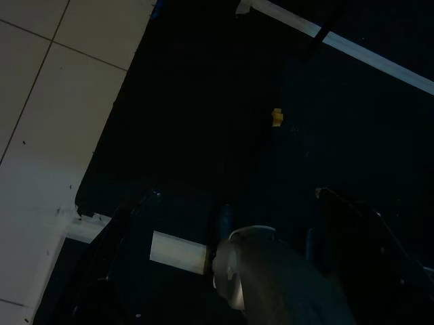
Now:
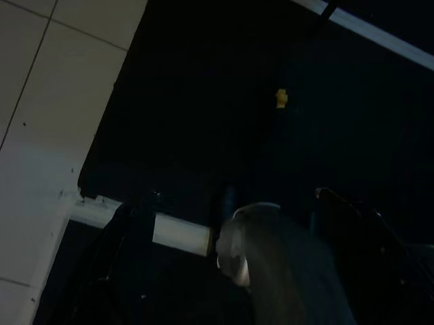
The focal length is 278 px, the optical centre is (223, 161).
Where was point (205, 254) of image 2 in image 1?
[201, 273]
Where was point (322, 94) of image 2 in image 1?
[317, 113]
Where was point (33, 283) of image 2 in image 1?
[28, 303]
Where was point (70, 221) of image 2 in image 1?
[66, 239]
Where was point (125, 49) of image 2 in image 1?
[125, 69]
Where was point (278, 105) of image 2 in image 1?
[274, 124]
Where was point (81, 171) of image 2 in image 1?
[78, 189]
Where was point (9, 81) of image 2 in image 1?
[11, 100]
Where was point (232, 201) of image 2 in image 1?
[229, 219]
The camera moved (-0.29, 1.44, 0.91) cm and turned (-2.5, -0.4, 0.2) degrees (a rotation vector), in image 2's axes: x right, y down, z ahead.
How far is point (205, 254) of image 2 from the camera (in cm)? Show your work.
In image 1: (201, 273)
Lens distortion: small
Corrected for the turn = (201, 273) rotated by (2.5, 0.4, -0.2) degrees = (204, 259)
Shift in y = 259 - 254 = 5 px, too small to triangulate
Depth by eye ≈ 67.7 cm
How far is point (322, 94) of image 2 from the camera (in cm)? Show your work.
In image 1: (317, 113)
Lens distortion: small
Corrected for the turn = (317, 113) rotated by (2.5, 0.4, -0.2) degrees = (320, 100)
Shift in y = 100 - 94 = 6 px, too small to triangulate
Depth by eye ≈ 72.2 cm
